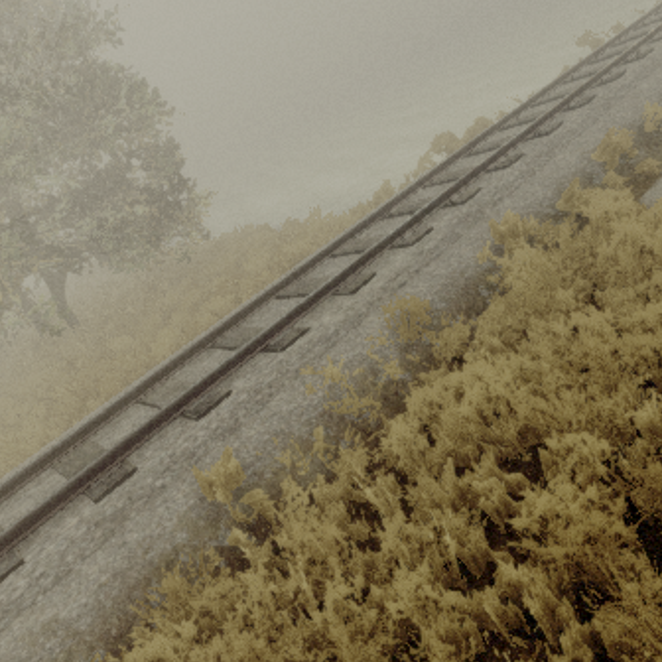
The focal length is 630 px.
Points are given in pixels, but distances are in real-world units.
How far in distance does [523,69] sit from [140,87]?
22.6 m

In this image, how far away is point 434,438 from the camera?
5.90m

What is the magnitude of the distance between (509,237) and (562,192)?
153cm

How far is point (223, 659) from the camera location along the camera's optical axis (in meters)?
3.98

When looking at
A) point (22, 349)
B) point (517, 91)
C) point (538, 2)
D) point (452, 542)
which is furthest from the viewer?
point (538, 2)

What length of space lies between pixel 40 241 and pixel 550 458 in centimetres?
1499

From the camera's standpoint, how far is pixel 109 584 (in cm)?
568

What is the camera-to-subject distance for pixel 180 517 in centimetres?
611

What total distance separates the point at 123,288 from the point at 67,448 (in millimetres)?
13190

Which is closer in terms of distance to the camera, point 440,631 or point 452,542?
point 440,631

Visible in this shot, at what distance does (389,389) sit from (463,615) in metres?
3.09

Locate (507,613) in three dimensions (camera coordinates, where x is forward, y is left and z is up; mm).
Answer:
(4024, -1103, -1761)

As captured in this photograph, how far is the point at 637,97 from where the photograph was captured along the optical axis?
11.7 m

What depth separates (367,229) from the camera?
37.8 feet

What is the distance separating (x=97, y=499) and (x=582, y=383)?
5.06 metres

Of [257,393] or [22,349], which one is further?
[22,349]

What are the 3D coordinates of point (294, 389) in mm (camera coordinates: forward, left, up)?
(7417, 429, -666)

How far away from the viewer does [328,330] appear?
324 inches

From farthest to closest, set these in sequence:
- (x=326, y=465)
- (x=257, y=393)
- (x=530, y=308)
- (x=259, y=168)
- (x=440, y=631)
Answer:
(x=259, y=168)
(x=257, y=393)
(x=530, y=308)
(x=326, y=465)
(x=440, y=631)

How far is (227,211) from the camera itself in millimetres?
31565

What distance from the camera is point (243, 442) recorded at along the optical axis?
6.84 m
